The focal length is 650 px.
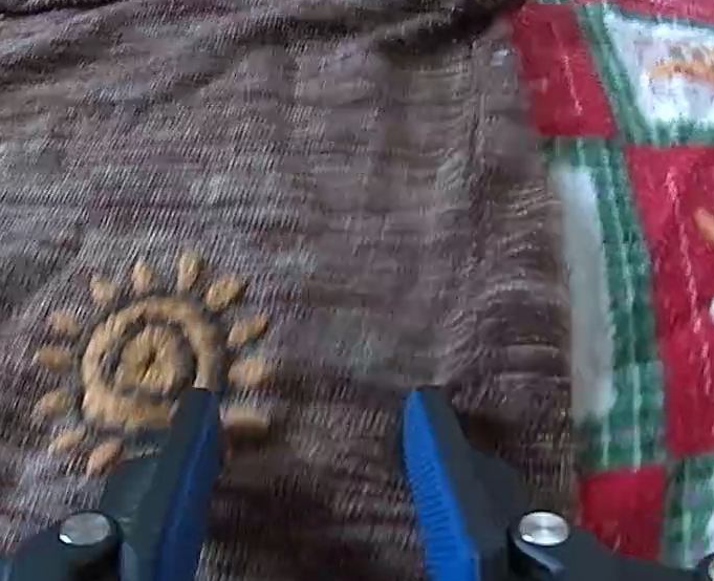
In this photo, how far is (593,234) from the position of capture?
0.489 feet

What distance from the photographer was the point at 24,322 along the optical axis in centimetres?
13.7

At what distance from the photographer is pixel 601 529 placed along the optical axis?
111 millimetres

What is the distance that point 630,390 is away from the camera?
126 mm

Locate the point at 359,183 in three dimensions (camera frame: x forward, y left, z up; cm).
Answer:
(15.4, -0.1, 2.6)

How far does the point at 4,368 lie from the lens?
5.09 inches

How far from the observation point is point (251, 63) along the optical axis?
19.0cm

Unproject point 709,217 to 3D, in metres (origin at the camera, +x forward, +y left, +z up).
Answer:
(0.152, -0.094, 0.017)

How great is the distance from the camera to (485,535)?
0.077 m

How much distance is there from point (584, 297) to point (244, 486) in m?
0.083

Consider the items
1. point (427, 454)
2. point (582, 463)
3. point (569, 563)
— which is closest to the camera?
point (569, 563)

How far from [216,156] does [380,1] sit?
8.1 cm

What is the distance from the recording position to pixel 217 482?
0.115m

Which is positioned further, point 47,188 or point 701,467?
point 47,188

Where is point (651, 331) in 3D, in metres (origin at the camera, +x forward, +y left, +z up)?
(0.134, -0.066, -0.010)

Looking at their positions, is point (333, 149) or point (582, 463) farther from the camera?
point (333, 149)

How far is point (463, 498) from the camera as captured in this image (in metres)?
0.085

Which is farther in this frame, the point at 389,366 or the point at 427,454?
the point at 389,366

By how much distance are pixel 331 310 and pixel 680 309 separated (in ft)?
0.266

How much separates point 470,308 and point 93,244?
91 mm

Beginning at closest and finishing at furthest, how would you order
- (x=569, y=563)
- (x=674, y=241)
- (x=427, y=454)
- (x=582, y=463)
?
1. (x=569, y=563)
2. (x=427, y=454)
3. (x=582, y=463)
4. (x=674, y=241)

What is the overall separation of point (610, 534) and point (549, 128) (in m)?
0.111

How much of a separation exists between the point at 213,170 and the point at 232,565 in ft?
0.323
